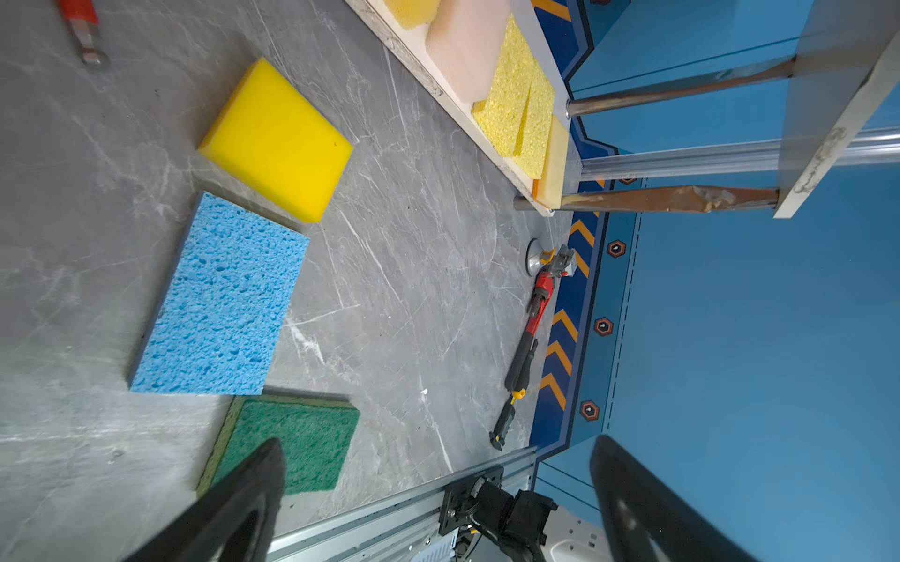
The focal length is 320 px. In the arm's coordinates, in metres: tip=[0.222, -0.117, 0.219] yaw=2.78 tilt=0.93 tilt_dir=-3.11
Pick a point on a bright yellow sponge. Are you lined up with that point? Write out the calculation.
Bright yellow sponge: at (529, 153)
Where the gripper would land if it went straight down: (210, 326)
Gap right in the picture ~ 0.348 m
Gap up in the picture ~ 0.150 m
Picture right, in the arm's axes = (cos(yaw), sin(yaw)) = (cos(2.78), sin(2.78)) = (-0.935, 0.354)
Picture up, in the arm's axes = (-sin(yaw), cos(yaw)) = (-0.354, -0.935)
Move = gap right * picture right + gap up * picture up = 0.348 * (-0.935, 0.354) + 0.150 * (-0.354, -0.935) = (-0.378, -0.017) m
Goal = tip + move = (0.222, -0.117) + (-0.378, -0.017) = (-0.156, -0.134) m
Length of the move = sqrt((-0.378)**2 + (-0.017)**2) = 0.378 m
Lined up (within 0.02 m)? 0.378 >= 0.02, so no
